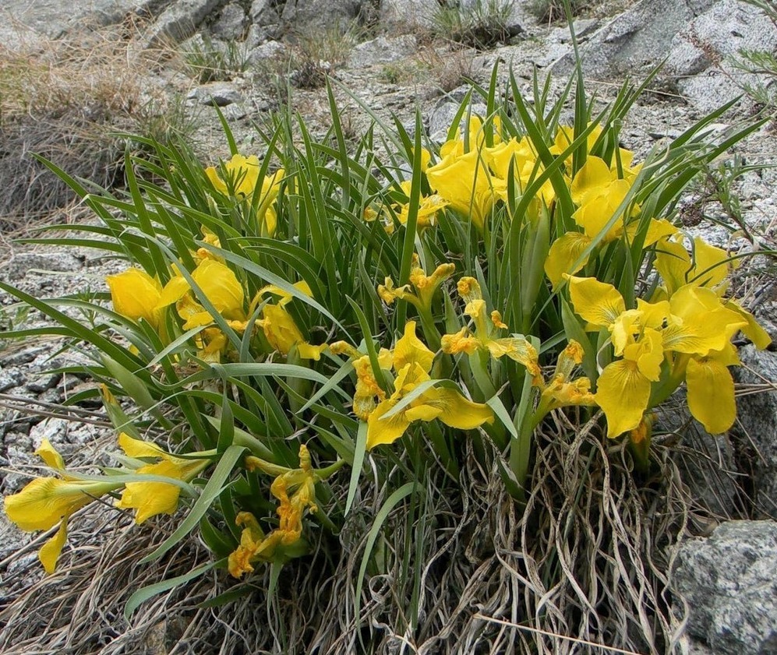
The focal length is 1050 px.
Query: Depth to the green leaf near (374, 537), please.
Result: 60.6 cm.
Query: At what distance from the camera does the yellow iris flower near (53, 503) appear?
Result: Maybe 63.1 cm.
